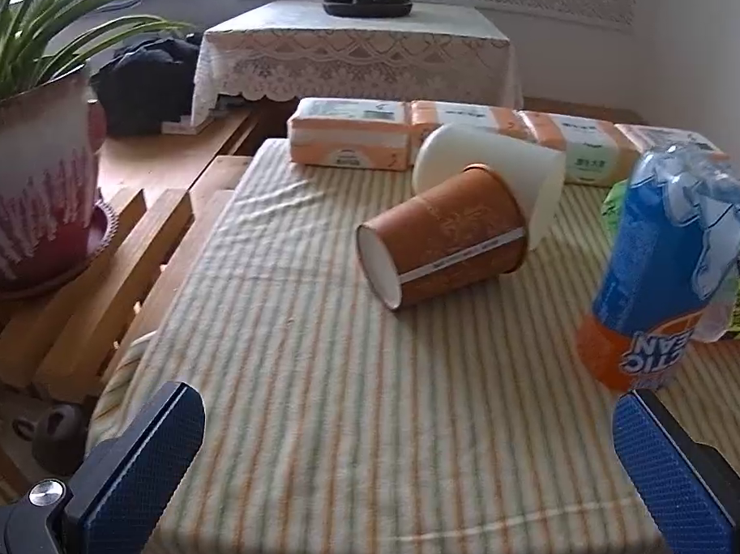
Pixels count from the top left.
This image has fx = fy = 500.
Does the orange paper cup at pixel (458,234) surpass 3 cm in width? Yes
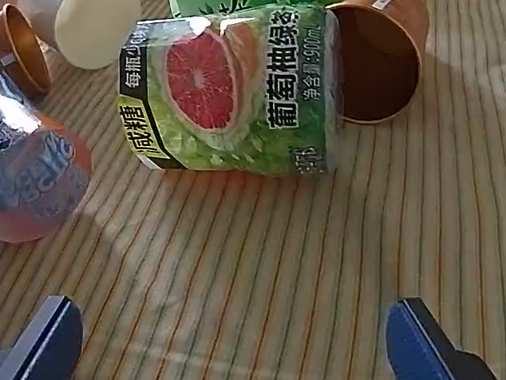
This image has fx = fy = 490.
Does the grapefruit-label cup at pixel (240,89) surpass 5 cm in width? Yes
